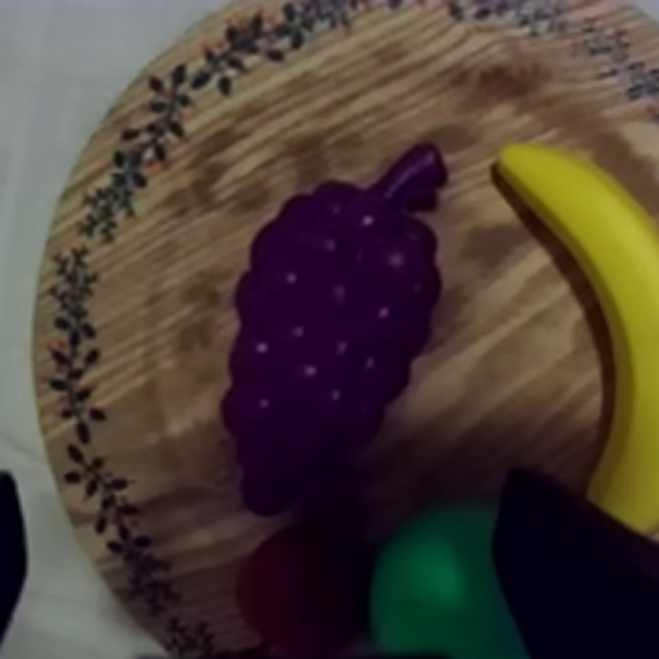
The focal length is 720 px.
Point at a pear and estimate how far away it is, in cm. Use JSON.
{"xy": [439, 582], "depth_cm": 21.2}
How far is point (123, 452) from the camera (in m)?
0.299
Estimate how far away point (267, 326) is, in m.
0.238
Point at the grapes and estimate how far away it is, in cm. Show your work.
Position in the image: (335, 343)
Opposite edges: (237, 317), (426, 340)
Size in the image = sqrt((426 - 237)^2 + (340 - 317)^2) = 190 px
Real size ≈ 6.5 cm
Distance = focal length * real size / size in the image = 720 * 6.5 / 190 = 24.6 cm
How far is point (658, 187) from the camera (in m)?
0.234
